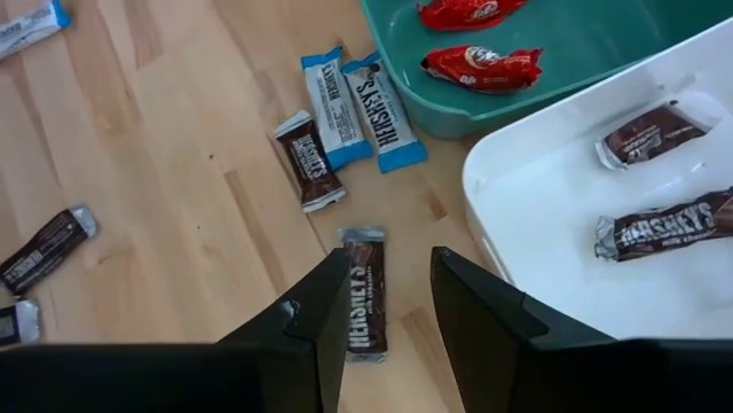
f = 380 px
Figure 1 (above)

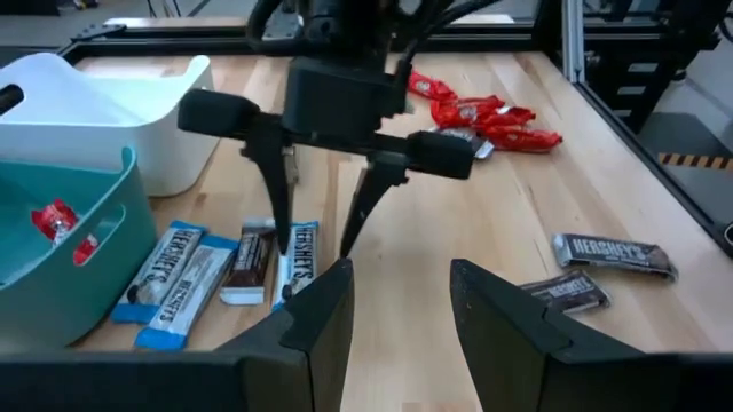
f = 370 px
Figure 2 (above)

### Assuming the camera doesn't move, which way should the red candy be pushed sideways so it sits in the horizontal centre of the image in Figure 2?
right

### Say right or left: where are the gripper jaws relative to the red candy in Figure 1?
left

